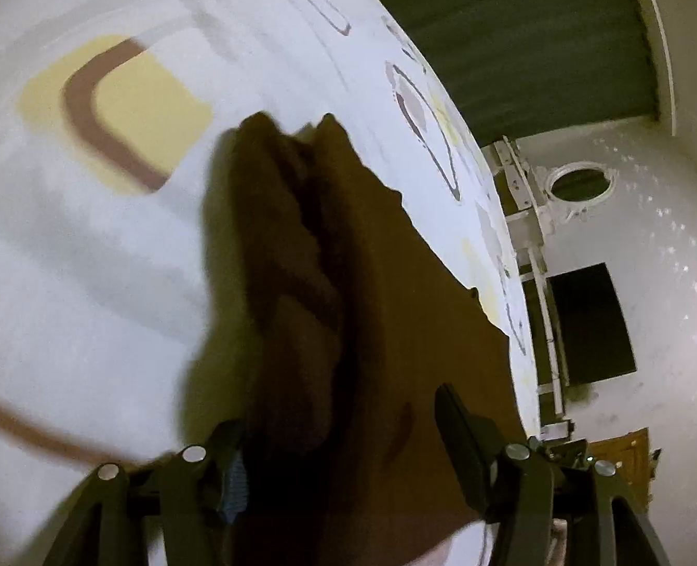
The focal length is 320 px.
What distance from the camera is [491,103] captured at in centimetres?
237.9

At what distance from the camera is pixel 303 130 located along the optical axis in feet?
0.589

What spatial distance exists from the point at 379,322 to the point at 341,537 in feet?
0.275

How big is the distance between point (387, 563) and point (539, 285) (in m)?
2.235

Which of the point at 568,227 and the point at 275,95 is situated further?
the point at 568,227

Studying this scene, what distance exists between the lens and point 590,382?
1.414 meters

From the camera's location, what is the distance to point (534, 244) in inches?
86.01

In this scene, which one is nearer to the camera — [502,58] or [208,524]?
[208,524]

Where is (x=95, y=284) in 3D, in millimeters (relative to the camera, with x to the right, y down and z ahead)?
(-73, -2, 70)

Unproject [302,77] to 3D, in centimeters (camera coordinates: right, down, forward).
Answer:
(-3.5, -15.3, 19.9)

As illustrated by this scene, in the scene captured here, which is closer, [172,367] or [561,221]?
[172,367]

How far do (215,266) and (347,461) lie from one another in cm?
8.4

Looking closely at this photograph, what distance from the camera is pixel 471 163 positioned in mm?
858

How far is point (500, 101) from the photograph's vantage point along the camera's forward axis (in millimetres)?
2343

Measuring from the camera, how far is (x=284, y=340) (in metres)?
0.099

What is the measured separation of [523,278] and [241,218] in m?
2.274

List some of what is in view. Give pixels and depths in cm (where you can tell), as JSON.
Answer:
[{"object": "white patterned bedsheet", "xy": [69, 284]}, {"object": "bunched dark-brown cloth garment", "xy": [334, 284], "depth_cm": 12.7}]

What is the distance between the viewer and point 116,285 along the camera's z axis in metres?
0.076
